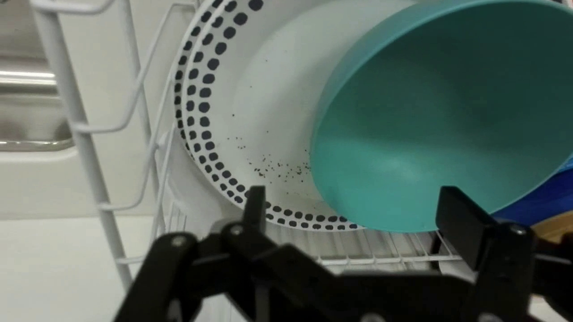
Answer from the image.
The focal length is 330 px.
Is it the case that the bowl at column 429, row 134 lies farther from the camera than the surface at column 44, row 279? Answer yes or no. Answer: No.
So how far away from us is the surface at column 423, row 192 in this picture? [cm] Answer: Looks like 25.9 cm.
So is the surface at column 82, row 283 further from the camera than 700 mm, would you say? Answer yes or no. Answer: No.
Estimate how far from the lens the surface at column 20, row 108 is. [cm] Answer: That's 38.9 cm.
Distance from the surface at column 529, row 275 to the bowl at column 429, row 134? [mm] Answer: Around 180 mm, point to point.
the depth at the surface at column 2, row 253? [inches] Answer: Estimated at 14.1 in.
